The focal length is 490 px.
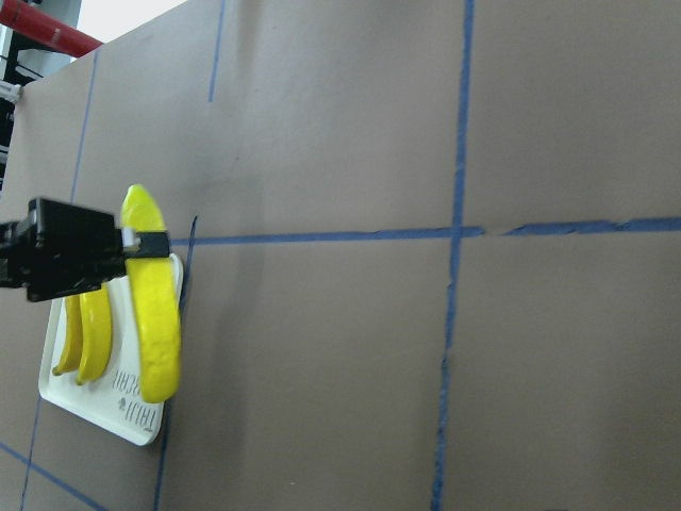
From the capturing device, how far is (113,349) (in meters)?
0.771

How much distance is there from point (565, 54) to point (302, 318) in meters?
0.357

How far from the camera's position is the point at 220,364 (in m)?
0.614

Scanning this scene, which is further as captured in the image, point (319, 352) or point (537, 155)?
point (319, 352)

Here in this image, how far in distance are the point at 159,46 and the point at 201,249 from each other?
1.316 ft

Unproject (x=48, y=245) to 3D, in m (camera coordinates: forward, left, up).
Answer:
(0.442, 0.264, 0.008)

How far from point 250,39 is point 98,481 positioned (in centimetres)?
68.7

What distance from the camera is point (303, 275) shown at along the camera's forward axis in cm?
55.4

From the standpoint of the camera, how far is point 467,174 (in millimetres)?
451

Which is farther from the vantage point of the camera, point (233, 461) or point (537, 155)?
point (233, 461)

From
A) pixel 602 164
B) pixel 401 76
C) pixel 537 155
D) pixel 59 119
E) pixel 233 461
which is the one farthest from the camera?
pixel 59 119

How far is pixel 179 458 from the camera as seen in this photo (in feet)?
2.081

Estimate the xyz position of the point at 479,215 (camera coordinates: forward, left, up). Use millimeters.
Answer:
(437, -122, 34)

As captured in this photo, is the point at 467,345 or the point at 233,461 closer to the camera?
the point at 467,345

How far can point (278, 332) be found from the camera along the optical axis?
0.563m

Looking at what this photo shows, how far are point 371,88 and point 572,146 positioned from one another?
0.227 meters

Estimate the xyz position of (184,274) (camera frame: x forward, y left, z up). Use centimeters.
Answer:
(69.1, 22.1, -2.8)

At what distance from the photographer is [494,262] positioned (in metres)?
0.423

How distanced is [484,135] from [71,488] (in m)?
0.813

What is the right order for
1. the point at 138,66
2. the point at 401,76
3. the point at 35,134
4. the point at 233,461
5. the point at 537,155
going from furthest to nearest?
the point at 35,134 > the point at 138,66 > the point at 233,461 > the point at 401,76 > the point at 537,155

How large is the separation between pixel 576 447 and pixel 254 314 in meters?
0.367

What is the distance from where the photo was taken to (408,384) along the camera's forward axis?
45.3 centimetres

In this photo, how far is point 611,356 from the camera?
35.8 centimetres
